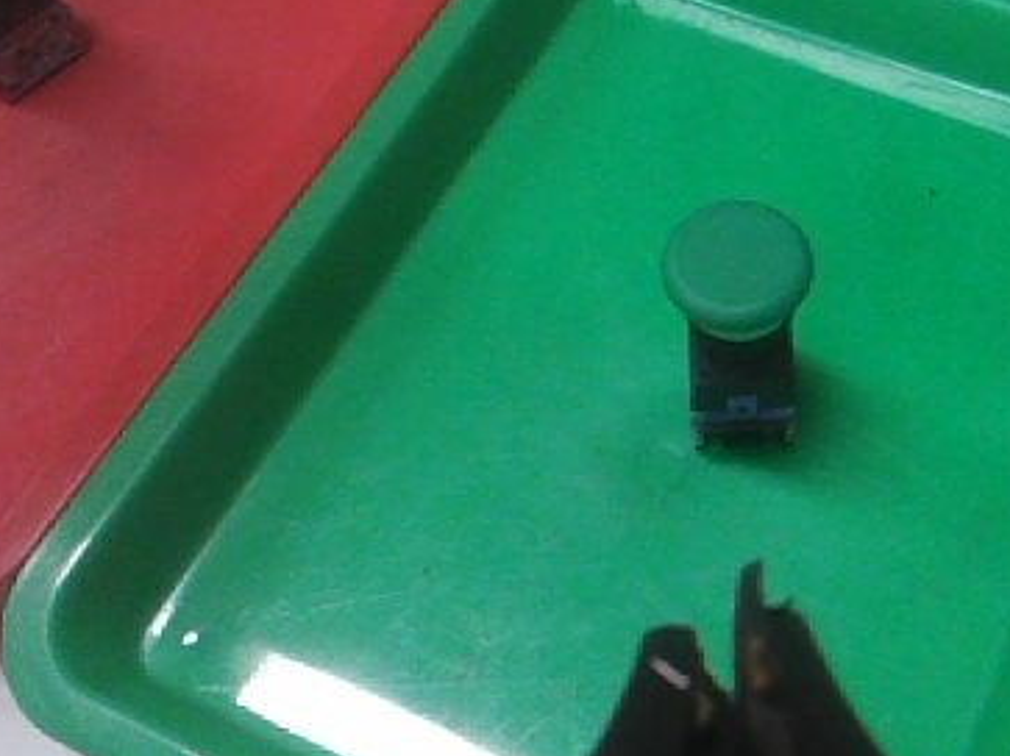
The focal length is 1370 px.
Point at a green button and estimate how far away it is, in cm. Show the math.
Position in the image: (733, 259)
Edge pixels: (687, 216), (789, 318)
Size in the image = sqrt((789 - 687)**2 + (318 - 216)**2) = 144 px
True size ~ 3.7 cm
Depth = focal length * true size / size in the image = 1370 * 3.7 / 144 = 35.2 cm
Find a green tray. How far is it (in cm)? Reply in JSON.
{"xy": [343, 601], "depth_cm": 37.4}
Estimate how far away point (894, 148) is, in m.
0.447
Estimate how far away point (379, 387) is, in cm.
40.6
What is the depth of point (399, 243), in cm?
42.9
